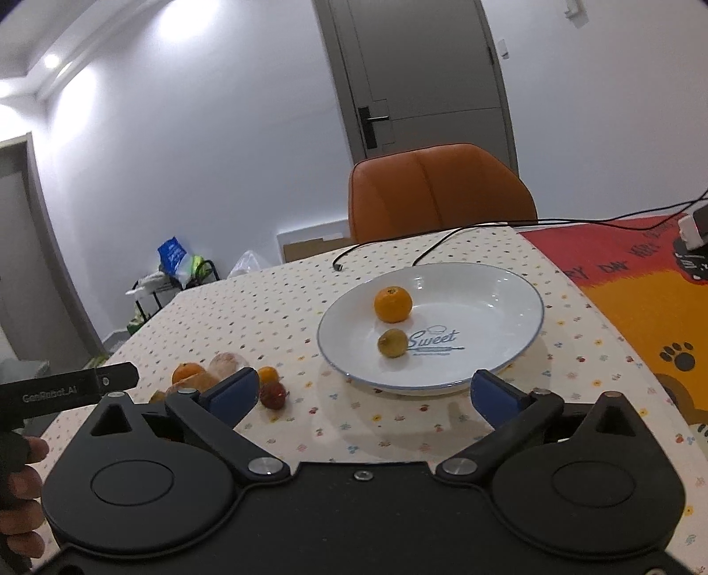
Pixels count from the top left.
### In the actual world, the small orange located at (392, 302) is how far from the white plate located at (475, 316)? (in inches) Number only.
3.5

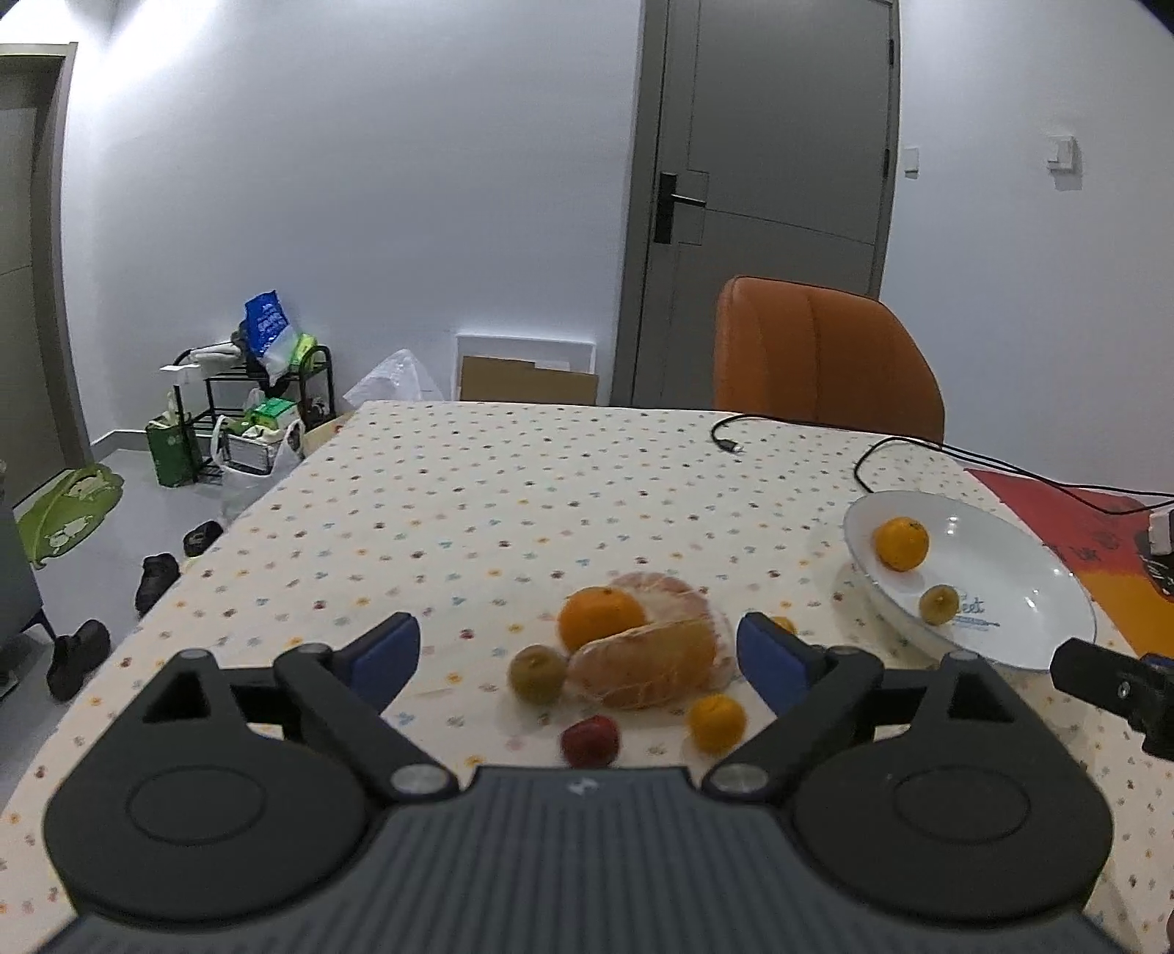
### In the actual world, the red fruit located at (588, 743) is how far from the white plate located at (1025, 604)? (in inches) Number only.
13.4

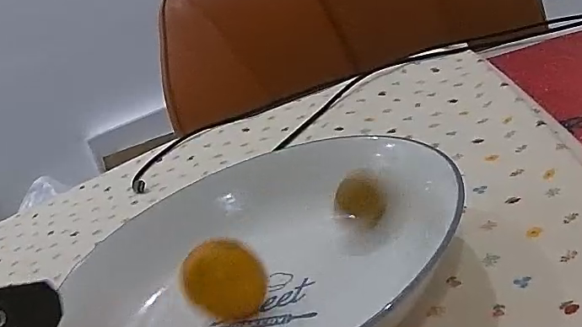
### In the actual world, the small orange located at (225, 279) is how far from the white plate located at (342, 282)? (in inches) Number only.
2.1

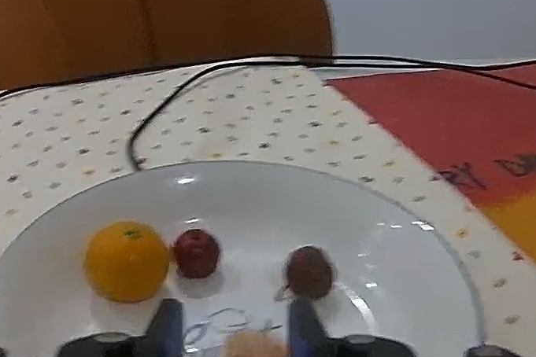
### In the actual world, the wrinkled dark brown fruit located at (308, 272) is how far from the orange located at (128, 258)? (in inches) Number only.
3.3

